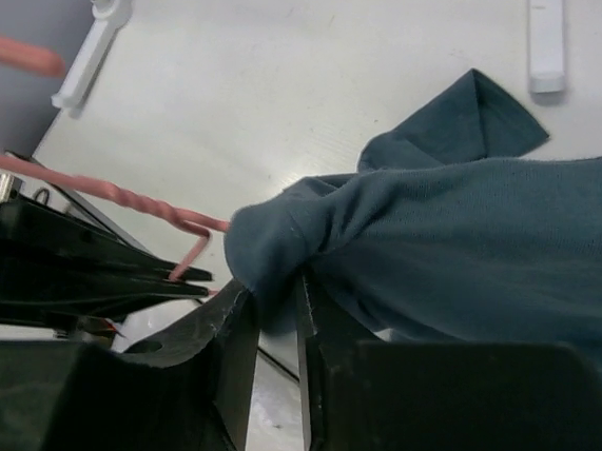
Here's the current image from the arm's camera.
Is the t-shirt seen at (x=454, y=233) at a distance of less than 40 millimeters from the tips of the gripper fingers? no
